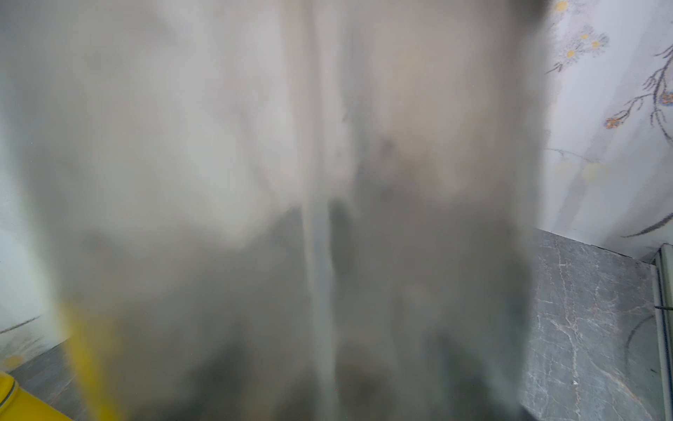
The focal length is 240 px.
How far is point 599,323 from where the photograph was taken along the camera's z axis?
350mm

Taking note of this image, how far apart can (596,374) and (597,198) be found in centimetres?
34.3

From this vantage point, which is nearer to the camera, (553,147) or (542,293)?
(542,293)

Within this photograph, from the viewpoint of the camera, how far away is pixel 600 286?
1.303 feet

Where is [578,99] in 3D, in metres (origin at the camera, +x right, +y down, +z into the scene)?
(0.442, -0.191, 0.440)

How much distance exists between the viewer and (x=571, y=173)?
0.488 meters

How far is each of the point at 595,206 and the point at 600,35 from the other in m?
0.296

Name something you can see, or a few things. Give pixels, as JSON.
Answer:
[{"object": "smoky grey spray bottle", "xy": [255, 219]}]

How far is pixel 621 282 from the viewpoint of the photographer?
0.401 m

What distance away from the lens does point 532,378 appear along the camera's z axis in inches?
11.88

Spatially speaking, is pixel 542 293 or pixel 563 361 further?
pixel 542 293

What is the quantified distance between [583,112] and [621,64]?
0.253 ft

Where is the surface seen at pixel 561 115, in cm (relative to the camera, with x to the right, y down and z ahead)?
(43.3, -17.0, 46.3)

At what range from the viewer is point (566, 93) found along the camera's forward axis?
44.6cm

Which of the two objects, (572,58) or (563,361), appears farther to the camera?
(572,58)

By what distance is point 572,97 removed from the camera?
44.3cm

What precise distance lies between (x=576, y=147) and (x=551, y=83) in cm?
13.0

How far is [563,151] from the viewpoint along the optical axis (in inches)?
18.96
